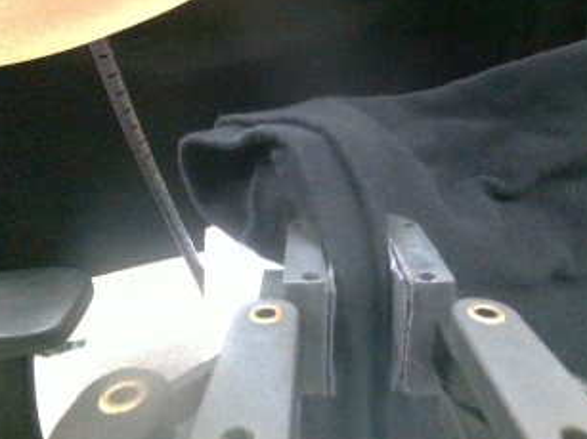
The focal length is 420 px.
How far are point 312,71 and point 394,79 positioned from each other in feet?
0.847

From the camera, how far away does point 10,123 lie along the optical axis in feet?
3.507

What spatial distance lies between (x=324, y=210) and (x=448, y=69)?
1.334 metres

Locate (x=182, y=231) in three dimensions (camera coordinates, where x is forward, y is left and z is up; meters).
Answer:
(0.489, 0.128, -0.015)

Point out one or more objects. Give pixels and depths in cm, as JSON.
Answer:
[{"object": "black cloth", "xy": [358, 195], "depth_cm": 10.0}]

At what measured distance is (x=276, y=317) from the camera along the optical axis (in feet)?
0.234

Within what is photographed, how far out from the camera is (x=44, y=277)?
1.183ft

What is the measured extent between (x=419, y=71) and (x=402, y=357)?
1.298 metres

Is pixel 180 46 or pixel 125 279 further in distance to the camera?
pixel 125 279

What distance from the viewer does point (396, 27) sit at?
1.151m

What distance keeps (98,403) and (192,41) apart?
112.5 cm

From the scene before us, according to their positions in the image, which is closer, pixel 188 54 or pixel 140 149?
pixel 140 149

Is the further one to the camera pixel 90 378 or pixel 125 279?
pixel 125 279

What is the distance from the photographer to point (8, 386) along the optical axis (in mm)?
351

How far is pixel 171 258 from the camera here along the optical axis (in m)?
1.402

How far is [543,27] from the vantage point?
1.257m

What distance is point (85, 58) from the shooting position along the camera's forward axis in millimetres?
1030

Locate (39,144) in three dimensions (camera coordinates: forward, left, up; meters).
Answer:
(1.110, 0.660, 0.197)
